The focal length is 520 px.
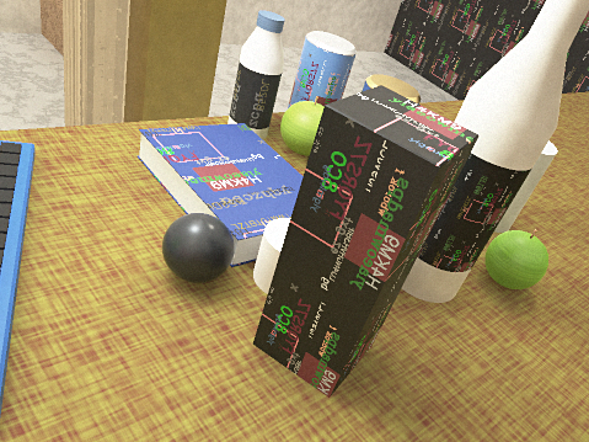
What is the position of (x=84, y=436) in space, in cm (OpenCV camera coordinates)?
(-12.4, 12.7, 30.6)

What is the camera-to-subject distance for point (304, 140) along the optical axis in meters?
0.641

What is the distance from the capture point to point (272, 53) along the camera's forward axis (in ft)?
2.037

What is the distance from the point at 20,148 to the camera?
50.0 cm

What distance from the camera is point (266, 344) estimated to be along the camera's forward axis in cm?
38.6

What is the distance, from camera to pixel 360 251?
1.015ft

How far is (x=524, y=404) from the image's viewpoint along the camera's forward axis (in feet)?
1.354

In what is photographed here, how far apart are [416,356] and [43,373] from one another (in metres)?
0.279

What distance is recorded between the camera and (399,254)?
0.298 metres

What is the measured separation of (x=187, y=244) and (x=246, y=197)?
0.115m

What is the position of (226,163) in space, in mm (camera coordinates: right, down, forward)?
(-67, -57, 546)

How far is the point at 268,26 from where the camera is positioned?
60.9cm

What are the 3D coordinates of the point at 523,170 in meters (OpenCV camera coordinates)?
(0.186, -0.041, 0.420)

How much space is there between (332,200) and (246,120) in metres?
0.376

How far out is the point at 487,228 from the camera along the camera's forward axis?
0.450 meters
